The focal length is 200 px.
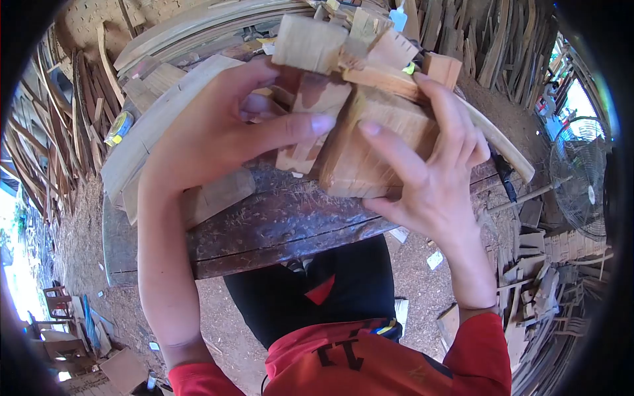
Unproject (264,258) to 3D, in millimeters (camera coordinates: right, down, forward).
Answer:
(-55, 70, 226)

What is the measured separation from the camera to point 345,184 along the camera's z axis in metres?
0.192

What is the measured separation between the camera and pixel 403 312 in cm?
97.5

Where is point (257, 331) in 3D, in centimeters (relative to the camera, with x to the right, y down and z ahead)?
(-15.1, 36.2, 45.6)

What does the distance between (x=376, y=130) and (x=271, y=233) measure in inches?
6.71

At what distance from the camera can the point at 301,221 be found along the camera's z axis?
24.3 centimetres

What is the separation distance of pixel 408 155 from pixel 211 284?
120.1 cm

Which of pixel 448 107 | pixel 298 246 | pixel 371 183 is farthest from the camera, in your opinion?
pixel 298 246

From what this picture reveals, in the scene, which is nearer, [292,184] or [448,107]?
[448,107]

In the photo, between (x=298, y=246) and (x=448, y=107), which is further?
(x=298, y=246)

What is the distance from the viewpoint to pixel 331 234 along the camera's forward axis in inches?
9.85

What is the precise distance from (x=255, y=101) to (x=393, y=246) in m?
1.120

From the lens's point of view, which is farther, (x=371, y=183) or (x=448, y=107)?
(x=371, y=183)

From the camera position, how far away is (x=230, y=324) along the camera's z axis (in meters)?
0.940

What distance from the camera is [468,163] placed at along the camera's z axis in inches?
5.34

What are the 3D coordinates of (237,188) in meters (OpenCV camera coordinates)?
(-0.084, -0.012, 0.218)

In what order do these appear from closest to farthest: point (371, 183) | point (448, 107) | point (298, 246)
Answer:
point (448, 107) → point (371, 183) → point (298, 246)

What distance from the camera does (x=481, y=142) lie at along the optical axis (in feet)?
0.395

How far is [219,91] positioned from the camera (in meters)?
0.108

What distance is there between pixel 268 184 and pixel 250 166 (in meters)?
0.034

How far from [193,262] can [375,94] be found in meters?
0.261

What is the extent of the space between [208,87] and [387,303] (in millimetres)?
582

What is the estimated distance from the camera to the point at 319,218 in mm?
245
